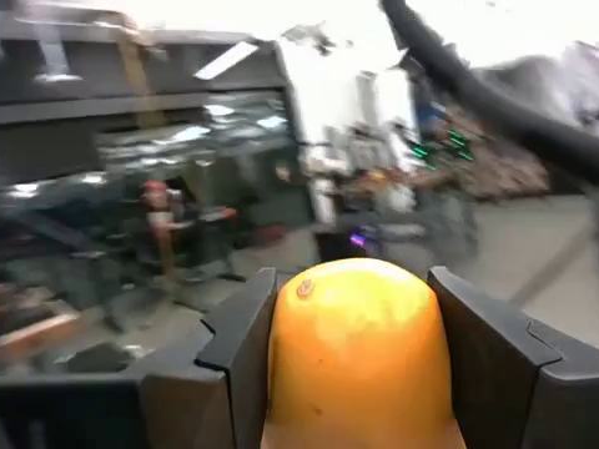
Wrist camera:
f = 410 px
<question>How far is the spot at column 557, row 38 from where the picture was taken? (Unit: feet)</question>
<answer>About 11.8 ft.</answer>
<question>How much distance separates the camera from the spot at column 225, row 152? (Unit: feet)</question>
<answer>About 15.3 ft.</answer>
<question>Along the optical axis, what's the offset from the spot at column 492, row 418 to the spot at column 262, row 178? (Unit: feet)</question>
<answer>About 15.8 ft.</answer>
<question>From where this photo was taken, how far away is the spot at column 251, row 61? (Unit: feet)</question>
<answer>About 15.8 ft.</answer>
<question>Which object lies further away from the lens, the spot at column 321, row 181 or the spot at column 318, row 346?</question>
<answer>The spot at column 321, row 181.</answer>
